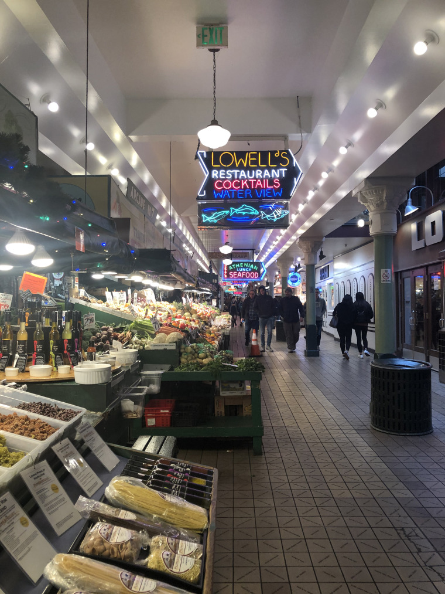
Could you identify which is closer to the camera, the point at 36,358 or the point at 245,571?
the point at 245,571

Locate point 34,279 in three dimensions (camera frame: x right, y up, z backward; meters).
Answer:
(-1.61, 0.14, -3.63)

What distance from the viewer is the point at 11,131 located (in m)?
3.45

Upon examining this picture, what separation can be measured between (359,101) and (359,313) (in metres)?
7.38

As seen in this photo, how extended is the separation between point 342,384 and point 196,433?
448 centimetres

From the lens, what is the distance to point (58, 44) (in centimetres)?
400

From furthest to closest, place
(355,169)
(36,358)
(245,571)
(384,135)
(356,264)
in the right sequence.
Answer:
(356,264), (355,169), (384,135), (36,358), (245,571)

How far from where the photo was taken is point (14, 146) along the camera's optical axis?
1763mm

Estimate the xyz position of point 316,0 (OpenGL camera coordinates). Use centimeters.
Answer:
(94, 297, -427)

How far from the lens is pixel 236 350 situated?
14.0 m

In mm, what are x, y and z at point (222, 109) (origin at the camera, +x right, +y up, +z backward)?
(4, 2784, -6324)

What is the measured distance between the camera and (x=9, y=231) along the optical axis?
2873mm

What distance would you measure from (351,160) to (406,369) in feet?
11.7

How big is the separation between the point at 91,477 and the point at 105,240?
72.2 inches

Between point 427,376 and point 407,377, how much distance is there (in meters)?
0.29

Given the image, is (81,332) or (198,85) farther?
(198,85)

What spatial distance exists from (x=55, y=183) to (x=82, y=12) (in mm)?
3259

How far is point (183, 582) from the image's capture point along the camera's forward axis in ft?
5.27

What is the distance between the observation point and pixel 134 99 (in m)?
6.30

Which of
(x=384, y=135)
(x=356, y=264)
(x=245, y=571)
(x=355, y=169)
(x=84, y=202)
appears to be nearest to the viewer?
(x=245, y=571)

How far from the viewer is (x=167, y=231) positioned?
12797 millimetres

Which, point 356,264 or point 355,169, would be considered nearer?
point 355,169

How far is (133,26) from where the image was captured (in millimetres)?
4625
